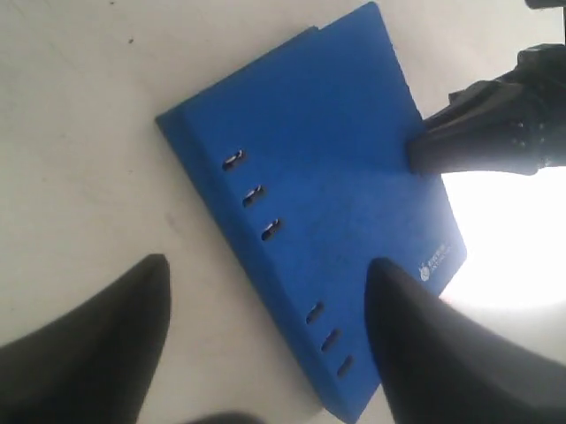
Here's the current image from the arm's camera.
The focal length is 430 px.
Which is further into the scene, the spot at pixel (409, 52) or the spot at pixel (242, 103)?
The spot at pixel (409, 52)
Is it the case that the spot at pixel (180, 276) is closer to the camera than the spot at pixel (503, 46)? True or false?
True
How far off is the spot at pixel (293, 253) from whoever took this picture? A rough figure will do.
208 mm
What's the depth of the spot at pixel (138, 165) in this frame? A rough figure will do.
184 mm
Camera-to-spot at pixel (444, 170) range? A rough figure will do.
280 mm
